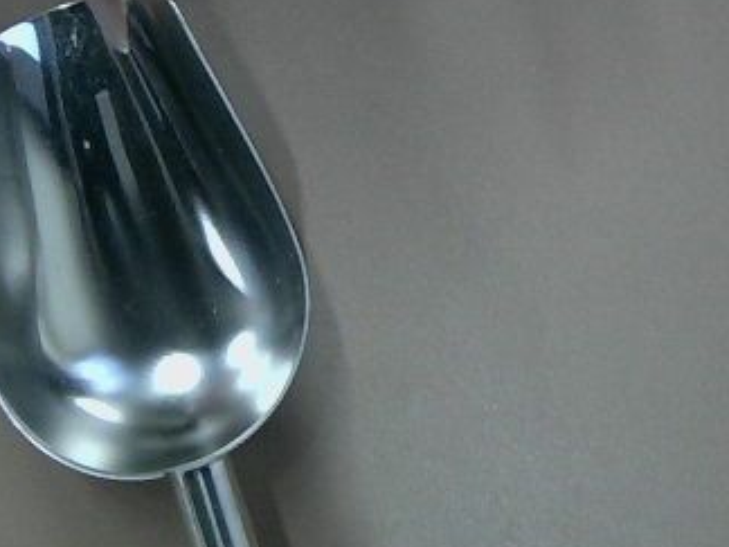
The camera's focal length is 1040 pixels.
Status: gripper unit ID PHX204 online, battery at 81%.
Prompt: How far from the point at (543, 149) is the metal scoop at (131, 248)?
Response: About 133 millimeters

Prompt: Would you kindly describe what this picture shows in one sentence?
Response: A shiny metal scoop with a tubular handle lies on a plain grey-brown surface, with bright light reflecting in its bowl.

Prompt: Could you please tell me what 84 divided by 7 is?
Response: It is 12.

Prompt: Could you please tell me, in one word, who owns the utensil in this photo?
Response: Unknown

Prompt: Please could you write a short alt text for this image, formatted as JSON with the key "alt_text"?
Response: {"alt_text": "Shiny metal scoop resting on a plain grey-brown surface"}

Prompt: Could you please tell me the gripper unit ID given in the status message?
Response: The gripper unit ID is PHX204.

